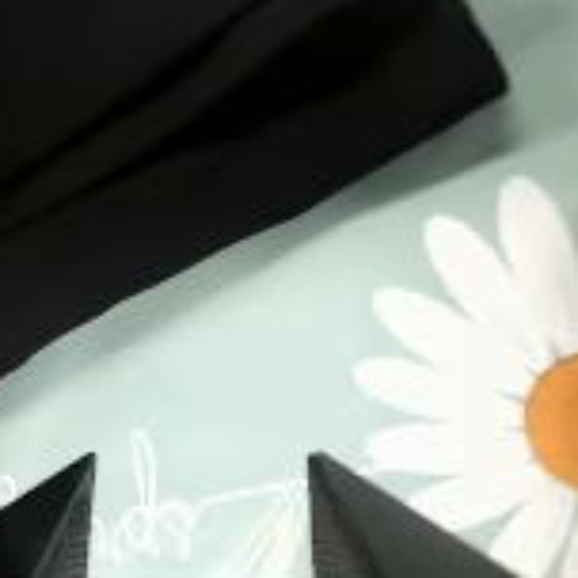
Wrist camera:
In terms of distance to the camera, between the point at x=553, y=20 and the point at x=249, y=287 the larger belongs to the point at x=249, y=287.
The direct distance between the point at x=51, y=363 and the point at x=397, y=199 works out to 0.131 meters.
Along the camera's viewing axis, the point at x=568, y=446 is 0.220 meters out.
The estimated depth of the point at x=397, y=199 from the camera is 0.215 meters.
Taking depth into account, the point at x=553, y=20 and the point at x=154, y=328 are 0.135 meters apart.
